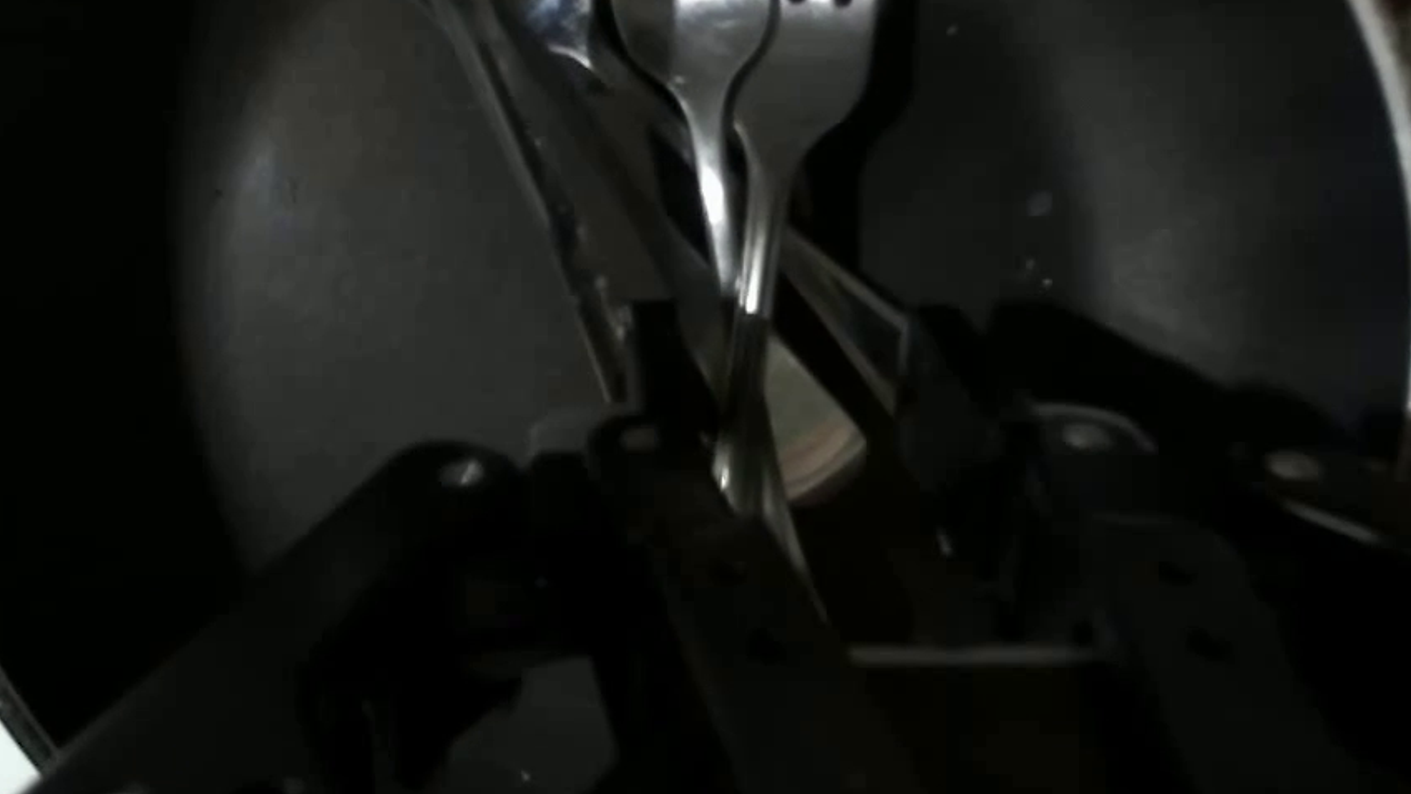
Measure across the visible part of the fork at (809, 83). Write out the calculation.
True span ~ 1.6 cm
Opposite edges: (746, 75), (861, 90)
Span in pixels = sqrt((861 - 746)**2 + (90 - 75)**2) = 116 px
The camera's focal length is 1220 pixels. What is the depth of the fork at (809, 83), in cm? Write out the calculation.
Distance from the camera = focal length * true span / span in pixels = 1220 * 1.6 / 116 = 16.8 cm
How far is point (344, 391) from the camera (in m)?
0.198
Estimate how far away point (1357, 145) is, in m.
0.152
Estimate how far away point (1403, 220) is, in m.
0.149
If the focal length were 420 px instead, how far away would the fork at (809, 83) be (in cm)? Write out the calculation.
Distance from the camera = focal length * true span / span in pixels = 420 * 1.6 / 116 = 5.8 cm
